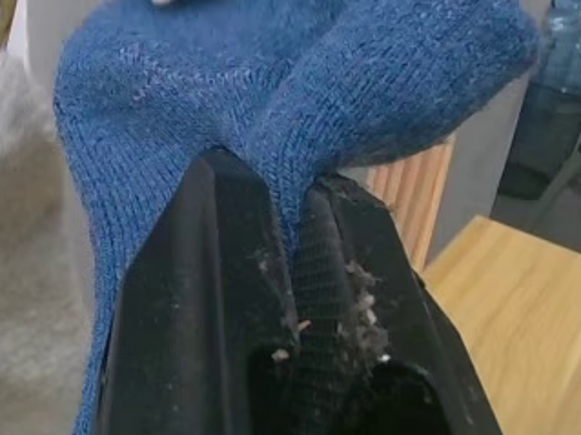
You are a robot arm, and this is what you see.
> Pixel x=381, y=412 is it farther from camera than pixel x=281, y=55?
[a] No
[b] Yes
a
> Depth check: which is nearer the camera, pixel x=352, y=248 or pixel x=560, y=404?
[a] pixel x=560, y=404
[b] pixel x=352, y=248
b
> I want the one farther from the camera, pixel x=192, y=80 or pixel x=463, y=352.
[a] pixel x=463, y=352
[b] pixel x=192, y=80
b
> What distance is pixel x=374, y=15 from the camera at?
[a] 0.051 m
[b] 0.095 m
b
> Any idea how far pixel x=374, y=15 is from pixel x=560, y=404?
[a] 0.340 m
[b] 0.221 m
a
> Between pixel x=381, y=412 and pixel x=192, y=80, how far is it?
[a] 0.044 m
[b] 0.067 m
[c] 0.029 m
b
